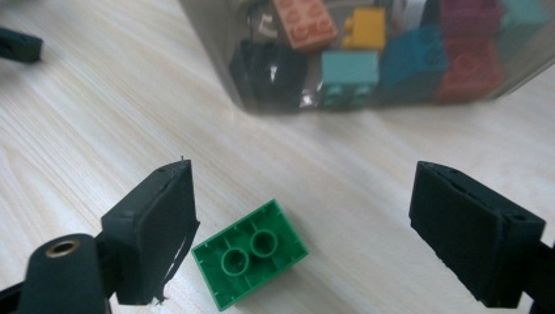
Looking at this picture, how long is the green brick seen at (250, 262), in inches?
1.9 inches.

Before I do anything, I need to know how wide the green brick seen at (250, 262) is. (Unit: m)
0.032 meters.

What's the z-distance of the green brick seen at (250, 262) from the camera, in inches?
5.4 inches.

